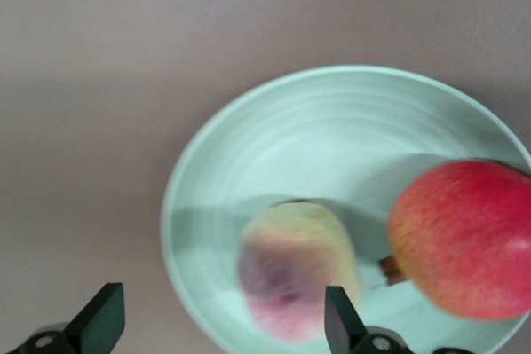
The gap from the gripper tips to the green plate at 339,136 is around 109 mm.
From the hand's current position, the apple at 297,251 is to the right.
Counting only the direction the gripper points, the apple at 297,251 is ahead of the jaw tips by 19 mm.
